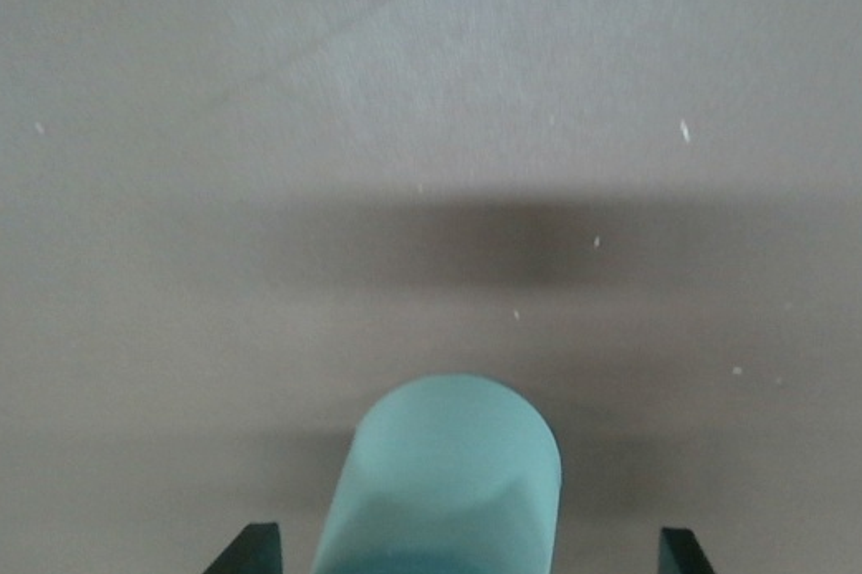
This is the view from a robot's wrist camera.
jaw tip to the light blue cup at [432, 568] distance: 1.2 in
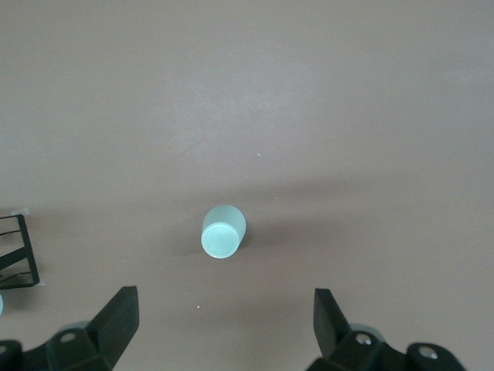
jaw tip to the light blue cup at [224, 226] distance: 10.8 in
